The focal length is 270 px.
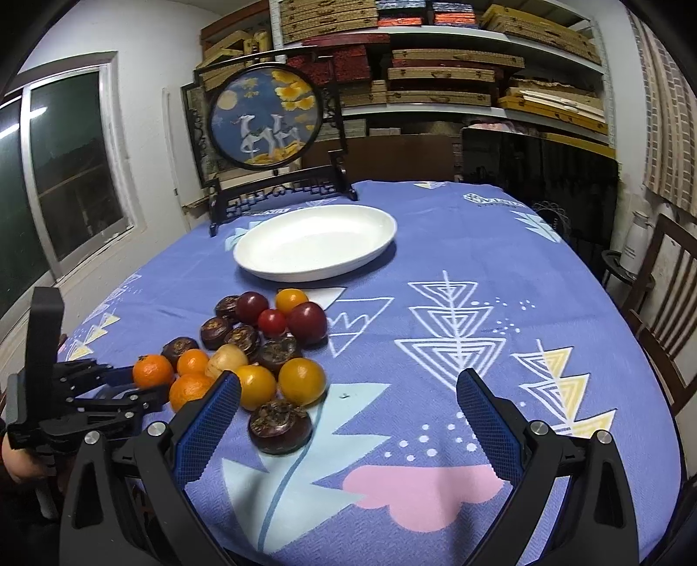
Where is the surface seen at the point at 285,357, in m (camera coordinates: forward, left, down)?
(0.215, 0.054, 0.050)

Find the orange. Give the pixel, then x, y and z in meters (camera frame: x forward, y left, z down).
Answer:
(152, 370), at (0.193, 0.184, 0.069)

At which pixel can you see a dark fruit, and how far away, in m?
[279, 426], 0.156 m

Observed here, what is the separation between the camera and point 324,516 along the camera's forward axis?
4.37 inches

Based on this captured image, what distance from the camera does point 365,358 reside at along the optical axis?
23.2 cm

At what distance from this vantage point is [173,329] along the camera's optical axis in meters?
0.294

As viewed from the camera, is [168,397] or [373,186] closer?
[168,397]

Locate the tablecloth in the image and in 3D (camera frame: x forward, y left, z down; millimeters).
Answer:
(479, 243), at (389, -206, -85)

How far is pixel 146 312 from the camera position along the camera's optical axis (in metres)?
0.333

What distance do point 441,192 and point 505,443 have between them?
69.5cm

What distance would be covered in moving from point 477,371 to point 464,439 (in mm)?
66

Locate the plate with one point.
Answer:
[374, 243]

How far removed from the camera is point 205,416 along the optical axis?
7.7 cm

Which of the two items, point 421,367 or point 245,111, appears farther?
point 245,111

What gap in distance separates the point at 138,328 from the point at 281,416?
0.302 metres

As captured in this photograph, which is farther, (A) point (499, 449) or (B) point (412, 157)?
(B) point (412, 157)

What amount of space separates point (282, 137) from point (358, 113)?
80.4 centimetres

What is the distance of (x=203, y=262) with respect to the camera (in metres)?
0.458

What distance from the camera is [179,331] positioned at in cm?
29.0

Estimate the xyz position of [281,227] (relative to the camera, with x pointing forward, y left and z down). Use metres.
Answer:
(0.486, 0.131, -0.132)

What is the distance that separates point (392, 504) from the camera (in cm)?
11.8
